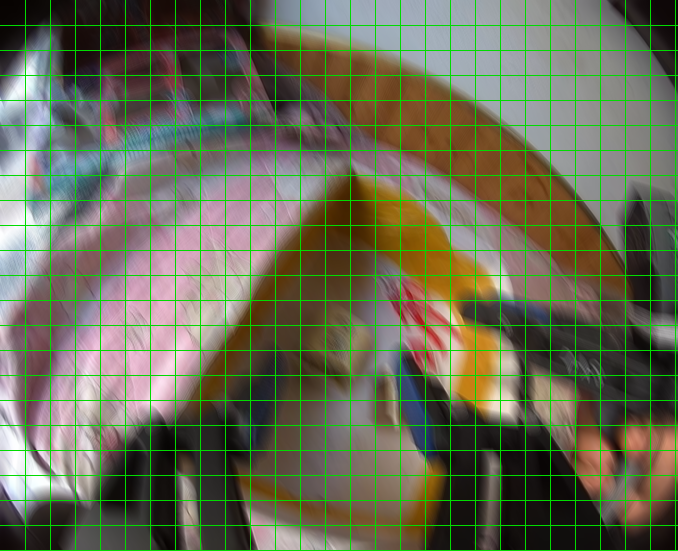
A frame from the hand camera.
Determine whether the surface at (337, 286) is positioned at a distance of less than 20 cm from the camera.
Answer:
no
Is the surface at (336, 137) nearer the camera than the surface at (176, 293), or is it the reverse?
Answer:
the surface at (176, 293)
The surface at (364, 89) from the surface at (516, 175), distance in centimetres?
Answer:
42.8 cm
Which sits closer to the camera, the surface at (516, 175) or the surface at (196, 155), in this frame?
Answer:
the surface at (196, 155)
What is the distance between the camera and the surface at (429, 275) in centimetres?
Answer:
33.7 cm
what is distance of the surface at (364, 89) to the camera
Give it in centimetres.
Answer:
47.2 cm
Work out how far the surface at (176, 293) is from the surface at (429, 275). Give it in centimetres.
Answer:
31.5 cm
